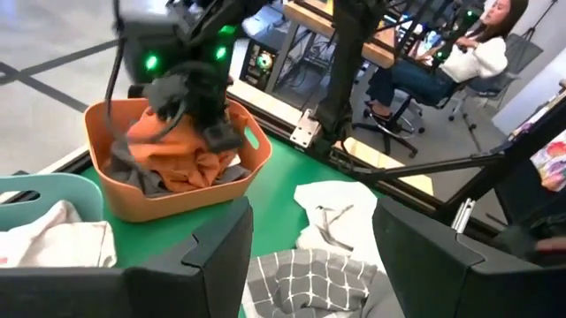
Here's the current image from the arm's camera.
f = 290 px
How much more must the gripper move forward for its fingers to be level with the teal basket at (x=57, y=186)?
8.7 inches
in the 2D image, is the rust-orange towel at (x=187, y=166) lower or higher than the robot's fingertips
higher
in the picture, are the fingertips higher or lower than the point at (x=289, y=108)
lower
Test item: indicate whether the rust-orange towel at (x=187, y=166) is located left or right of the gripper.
left
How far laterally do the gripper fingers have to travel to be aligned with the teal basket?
left by 11.5 inches
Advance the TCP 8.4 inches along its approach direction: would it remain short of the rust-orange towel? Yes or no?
yes
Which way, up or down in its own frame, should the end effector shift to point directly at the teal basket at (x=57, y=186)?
down
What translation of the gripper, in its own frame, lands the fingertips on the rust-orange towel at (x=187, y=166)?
left by 6.4 inches, down by 4.1 inches and forward by 12.5 inches
